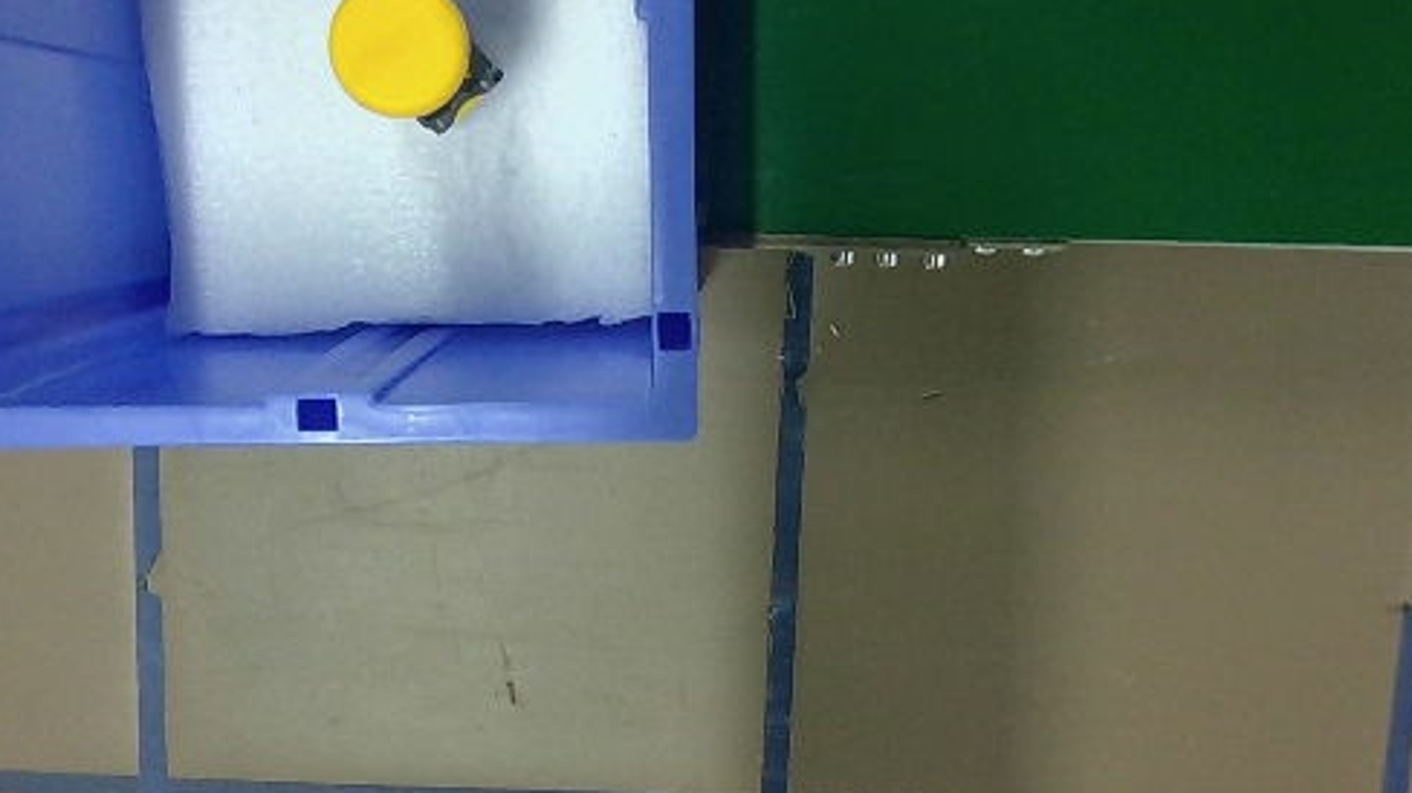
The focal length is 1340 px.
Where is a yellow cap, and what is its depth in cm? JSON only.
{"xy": [400, 33], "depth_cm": 36.8}
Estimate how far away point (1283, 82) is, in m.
0.41
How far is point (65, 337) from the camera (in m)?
0.40
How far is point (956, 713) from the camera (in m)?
0.51
